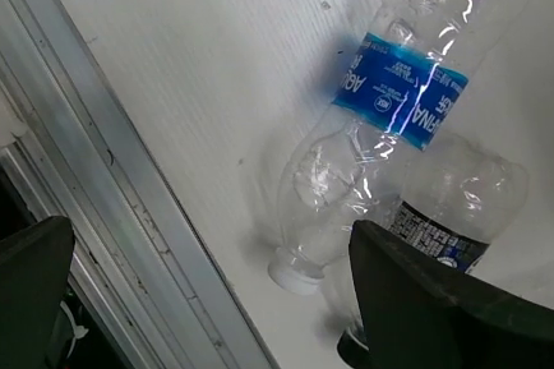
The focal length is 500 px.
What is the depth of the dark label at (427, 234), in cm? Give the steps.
Actual size ≈ 4.9 cm
Edges: (395, 218), (477, 259)
Size in the image = √((477 − 395)² + (259 − 218)²) = 92 px
Depth = focal length × actual size / size in the image = 500 × 4.9 / 92 = 26.6 cm
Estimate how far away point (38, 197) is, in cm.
31.5
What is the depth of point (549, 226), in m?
0.332
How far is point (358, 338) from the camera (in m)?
0.317
